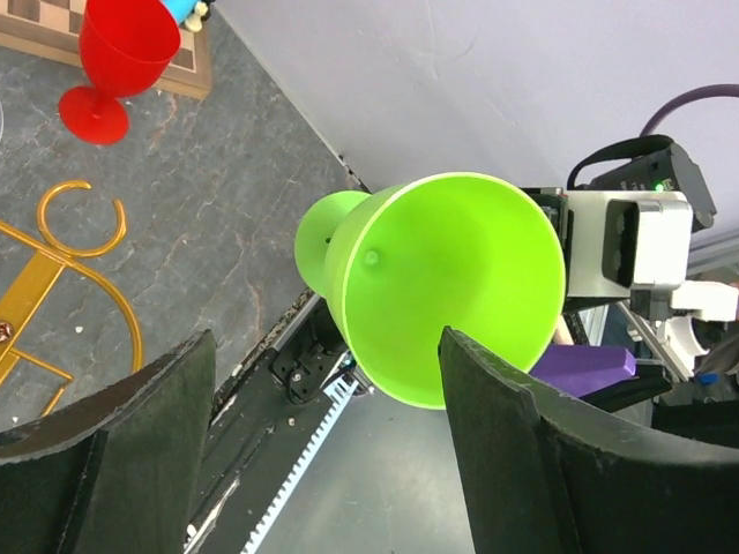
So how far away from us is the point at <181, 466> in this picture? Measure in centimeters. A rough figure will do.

11 centimeters

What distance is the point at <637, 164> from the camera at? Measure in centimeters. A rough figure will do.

32 centimeters

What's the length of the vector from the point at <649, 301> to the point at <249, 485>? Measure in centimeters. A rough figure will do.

46 centimeters

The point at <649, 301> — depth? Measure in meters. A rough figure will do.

0.24 meters

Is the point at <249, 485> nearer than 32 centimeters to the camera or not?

no

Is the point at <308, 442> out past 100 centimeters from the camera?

no

